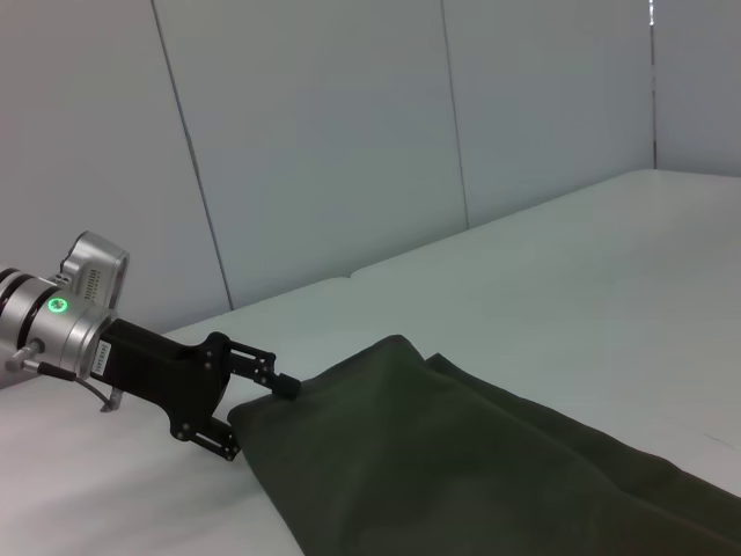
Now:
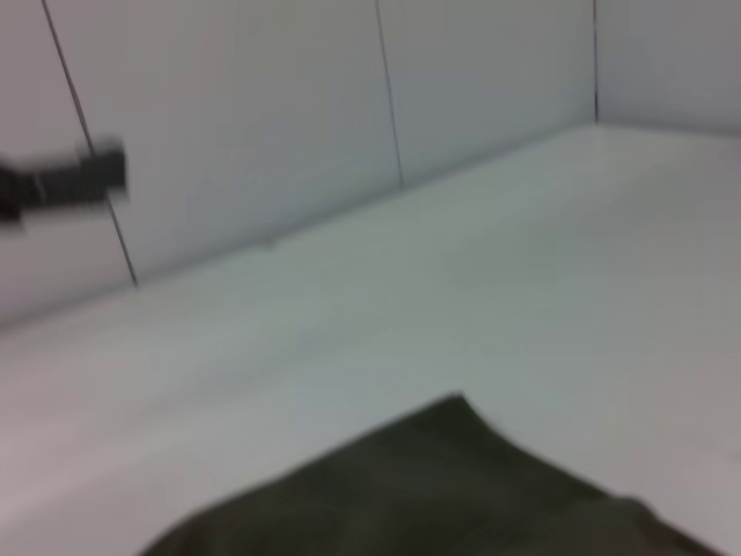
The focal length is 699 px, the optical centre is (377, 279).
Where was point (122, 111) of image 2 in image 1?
[227, 159]
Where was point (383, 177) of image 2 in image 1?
[451, 217]
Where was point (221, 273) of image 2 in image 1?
[306, 299]
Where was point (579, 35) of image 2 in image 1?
[636, 87]
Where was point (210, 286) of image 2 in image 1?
[296, 309]
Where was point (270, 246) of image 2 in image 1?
[348, 276]
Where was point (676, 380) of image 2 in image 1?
[705, 388]
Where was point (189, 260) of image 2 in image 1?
[277, 287]
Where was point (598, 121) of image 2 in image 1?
[655, 165]
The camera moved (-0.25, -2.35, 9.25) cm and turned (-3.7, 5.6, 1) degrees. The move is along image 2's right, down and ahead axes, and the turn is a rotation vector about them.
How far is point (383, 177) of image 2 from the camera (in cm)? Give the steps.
In image 1: (451, 217)
Lens distortion: small
Without the rotation = (451, 217) rotated by (3.7, -5.6, -1) degrees = (381, 171)
Parallax in y = 171 - 177 = -6 px, too small to triangulate
Estimated depth ≈ 95.9 cm
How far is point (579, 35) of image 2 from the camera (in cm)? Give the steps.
In image 1: (636, 87)
Lens distortion: small
Without the rotation = (636, 87) rotated by (3.7, -5.6, -1) degrees = (561, 40)
Parallax in x = 561 - 579 = -18 px
Pixels from centre = 561 - 377 = 184 px
Depth = (focal length · move right - pixels from centre · move ahead) / parallax = (699 · (-0.25) - 184 · 9.25) / (-18) = (-174.75 - 1702) / (-18) = -1876.75 / (-18) = 104.3 cm
